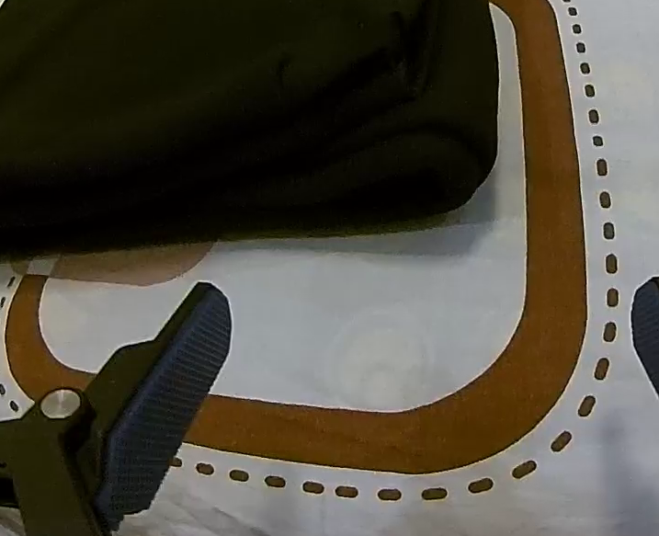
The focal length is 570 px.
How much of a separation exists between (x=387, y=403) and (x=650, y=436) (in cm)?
7.5

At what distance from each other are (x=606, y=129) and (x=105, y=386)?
17.5 cm

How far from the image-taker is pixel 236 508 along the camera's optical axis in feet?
0.543

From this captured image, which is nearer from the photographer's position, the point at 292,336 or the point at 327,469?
the point at 327,469

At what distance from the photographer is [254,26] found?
19.5 centimetres

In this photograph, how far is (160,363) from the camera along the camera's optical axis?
9.6cm

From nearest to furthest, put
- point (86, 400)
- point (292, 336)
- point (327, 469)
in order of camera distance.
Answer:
point (86, 400), point (327, 469), point (292, 336)

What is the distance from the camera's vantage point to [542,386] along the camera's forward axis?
15.0 centimetres

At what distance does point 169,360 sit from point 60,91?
0.607ft

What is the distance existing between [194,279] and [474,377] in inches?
4.24

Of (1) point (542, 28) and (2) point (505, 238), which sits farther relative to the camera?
(1) point (542, 28)

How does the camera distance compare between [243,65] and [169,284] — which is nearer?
[243,65]

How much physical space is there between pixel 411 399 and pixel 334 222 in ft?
0.225

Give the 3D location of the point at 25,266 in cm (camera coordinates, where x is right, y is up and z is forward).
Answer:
(-14.7, -0.7, 24.6)

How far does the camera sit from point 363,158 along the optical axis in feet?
0.556

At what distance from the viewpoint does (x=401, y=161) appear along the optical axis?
0.538ft

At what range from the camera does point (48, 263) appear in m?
0.241

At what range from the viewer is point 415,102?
0.161m

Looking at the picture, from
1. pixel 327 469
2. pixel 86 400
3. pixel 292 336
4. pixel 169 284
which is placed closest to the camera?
pixel 86 400

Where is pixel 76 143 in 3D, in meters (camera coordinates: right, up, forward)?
(-0.099, 0.042, 0.200)

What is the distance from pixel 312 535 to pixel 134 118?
15.1 centimetres

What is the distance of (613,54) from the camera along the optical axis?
190mm

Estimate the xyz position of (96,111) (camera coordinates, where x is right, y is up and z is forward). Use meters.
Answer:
(-0.096, 0.057, 0.209)
